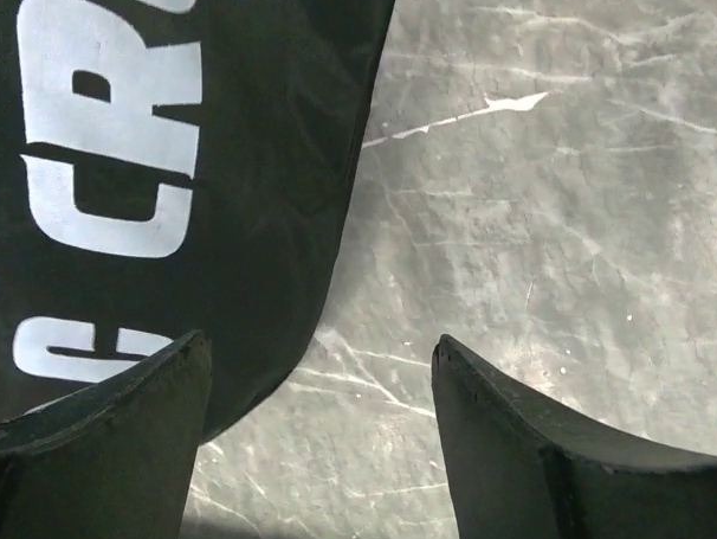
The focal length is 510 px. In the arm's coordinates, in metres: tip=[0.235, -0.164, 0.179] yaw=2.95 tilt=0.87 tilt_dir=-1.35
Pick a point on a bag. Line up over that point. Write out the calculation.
Bag: at (102, 143)
Spot straight below the gripper: (456, 286)
Gap right in the image ≈ -0.065 m
Gap up in the image ≈ 0.059 m
Image right, in the arm's axes = (cos(yaw), sin(yaw)) = (cos(2.95), sin(2.95)) = (-0.982, 0.190)
Image up, in the arm's axes = (-sin(yaw), cos(yaw)) = (-0.190, -0.982)
Move = gap right * image right + gap up * image up = -0.065 * (-0.982, 0.190) + 0.059 * (-0.190, -0.982) = (0.053, -0.070) m
Goal = tip + move = (0.235, -0.164) + (0.053, -0.070) = (0.288, -0.234) m
Distance to move = sqrt(0.053^2 + (-0.070)^2) = 0.088 m
Lined up before the move (within 0.02 m)? 0.088 >= 0.02, so no
